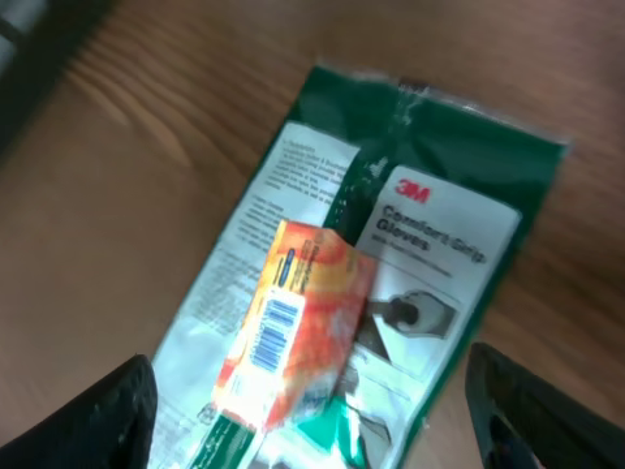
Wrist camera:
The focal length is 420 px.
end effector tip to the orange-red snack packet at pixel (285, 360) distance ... 5.6 cm
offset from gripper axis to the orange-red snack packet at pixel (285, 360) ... left: 0.5 cm, down: 3.2 cm
